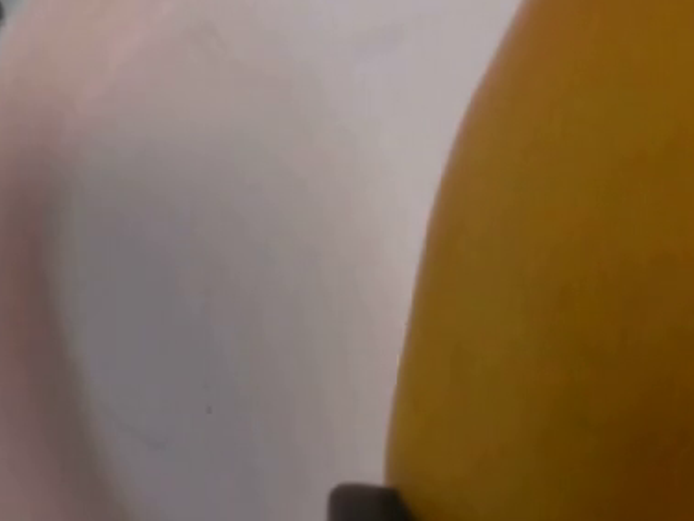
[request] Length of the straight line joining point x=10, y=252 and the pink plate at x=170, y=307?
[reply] 27 millimetres
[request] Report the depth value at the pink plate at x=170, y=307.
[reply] 183 millimetres
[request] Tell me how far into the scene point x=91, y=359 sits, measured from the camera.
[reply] 180 millimetres
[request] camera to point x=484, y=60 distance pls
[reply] 197 millimetres
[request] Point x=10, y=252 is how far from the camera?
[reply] 178 millimetres
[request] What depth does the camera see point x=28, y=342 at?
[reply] 176 millimetres
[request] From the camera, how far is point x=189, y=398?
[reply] 180 millimetres
